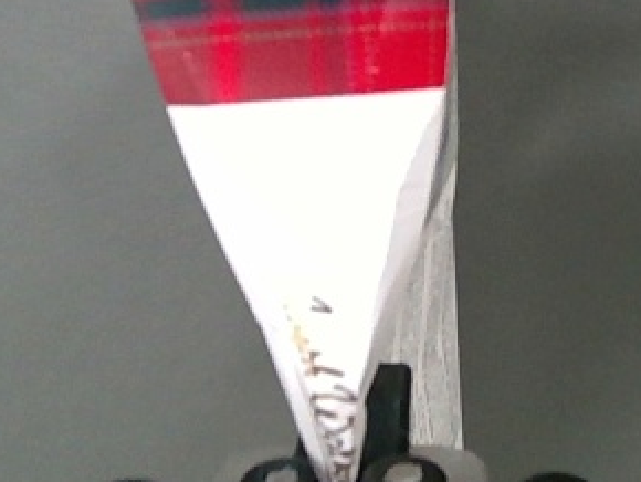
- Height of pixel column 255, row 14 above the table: 12.1 centimetres.
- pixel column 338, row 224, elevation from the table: 13.0 centimetres.
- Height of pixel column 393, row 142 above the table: 12.6 centimetres.
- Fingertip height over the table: 11.2 centimetres.
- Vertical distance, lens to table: 25.3 centimetres.
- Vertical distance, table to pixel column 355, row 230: 13.1 centimetres.
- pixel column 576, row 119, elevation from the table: 0.0 centimetres.
